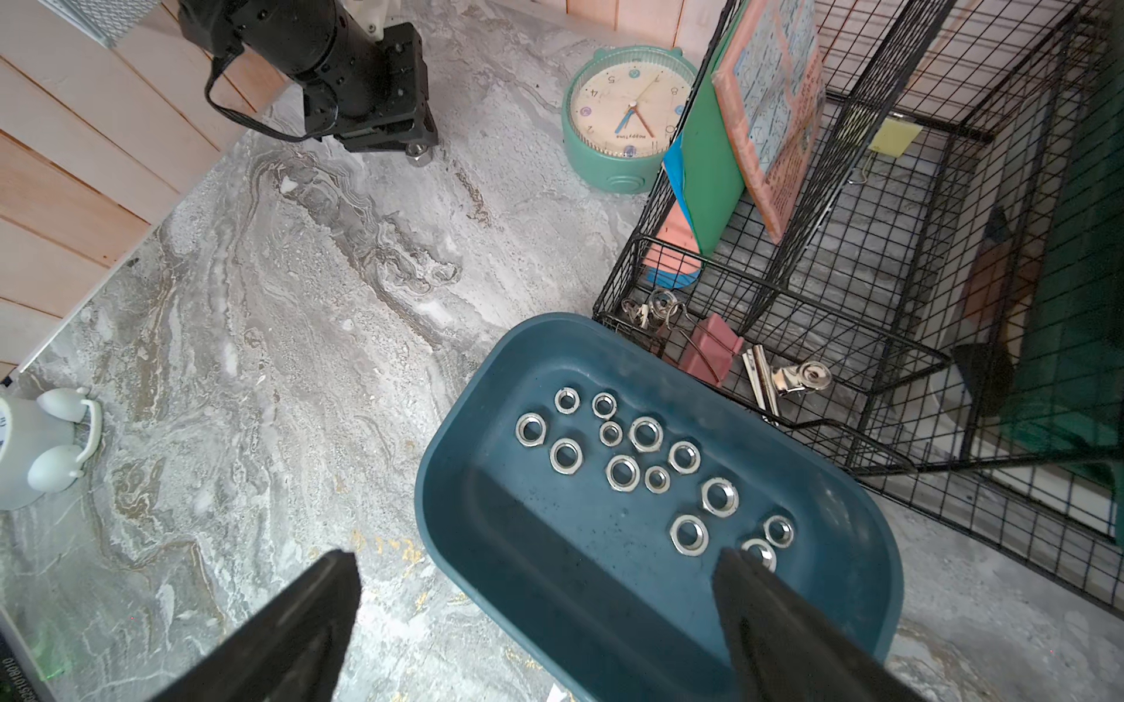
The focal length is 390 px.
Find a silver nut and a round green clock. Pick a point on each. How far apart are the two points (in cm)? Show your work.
Silver nut: at (692, 549), depth ≈ 25.7 cm
Round green clock: at (626, 96), depth ≈ 35.4 cm
Gap in the image plane ≈ 33.5 cm
Depth gap = 35.4 − 25.7 = 9.7 cm
Straight-line distance = √(gap in the image plane² + depth gap²) = √(33.5² + 9.7²) = 34.9 cm
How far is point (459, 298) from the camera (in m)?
0.348
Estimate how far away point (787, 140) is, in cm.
30.0
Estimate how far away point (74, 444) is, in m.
0.345
